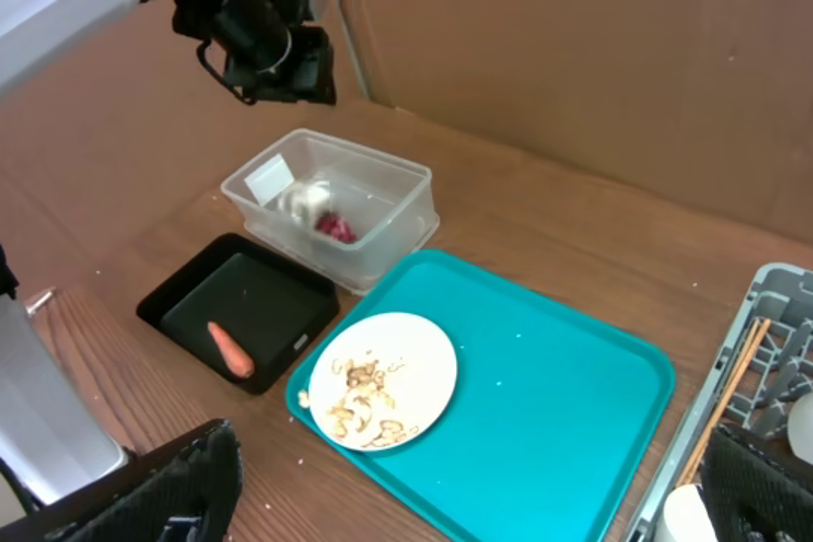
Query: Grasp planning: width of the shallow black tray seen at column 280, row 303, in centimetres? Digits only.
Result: 18.8
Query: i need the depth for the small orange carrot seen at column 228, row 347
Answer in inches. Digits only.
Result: 25.5
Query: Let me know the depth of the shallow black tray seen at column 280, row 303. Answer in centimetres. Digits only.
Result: 73.5
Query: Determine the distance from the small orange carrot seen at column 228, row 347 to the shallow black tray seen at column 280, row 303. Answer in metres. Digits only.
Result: 0.108
